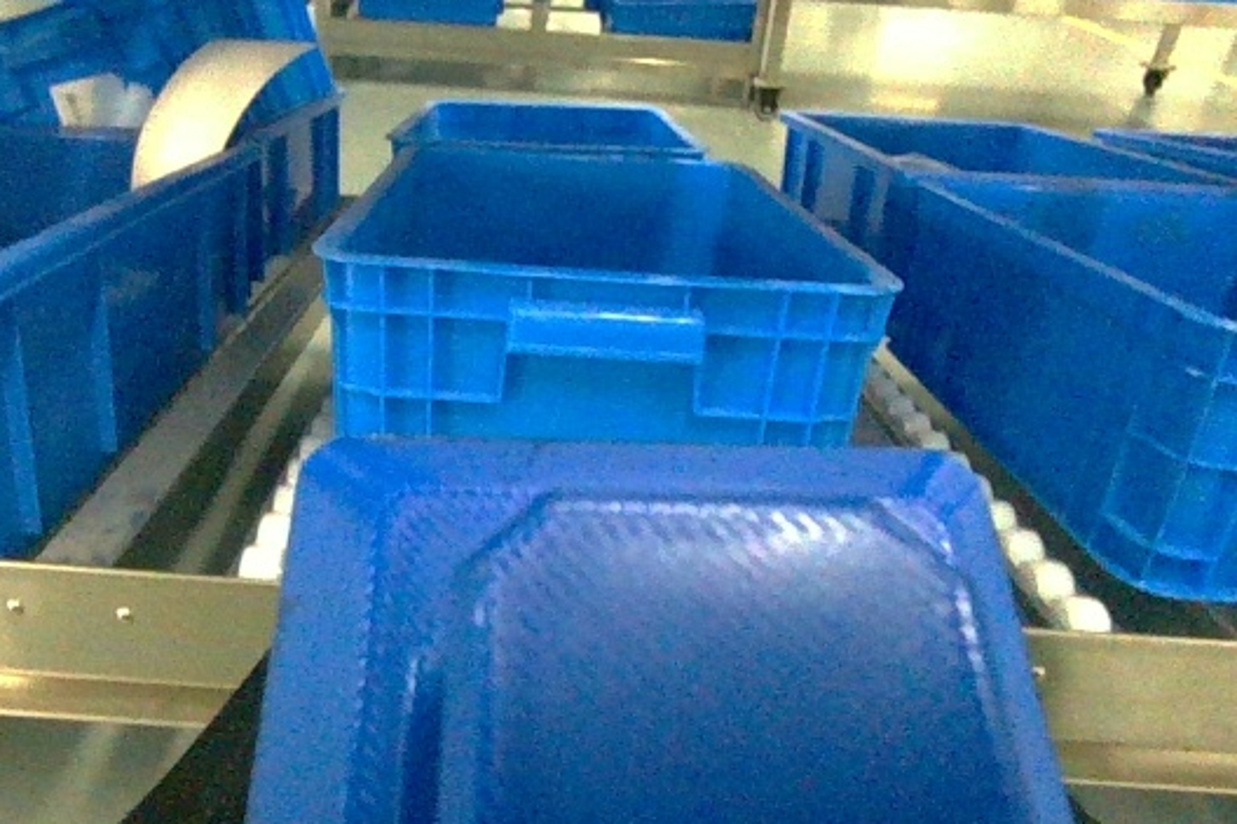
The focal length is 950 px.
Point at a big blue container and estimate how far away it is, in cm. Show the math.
Position in the image: (521, 296)
Opposite edges: (325, 289), (890, 302)
Size in the image = sqrt((890 - 325)^2 + (302 - 289)^2) = 565 px
Real size: about 29.7 cm
Depth = focal length * real size / size in the image = 950 * 29.7 / 565 = 49.9 cm
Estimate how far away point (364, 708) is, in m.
0.07
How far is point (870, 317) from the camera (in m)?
0.50
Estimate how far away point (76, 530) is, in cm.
50.2
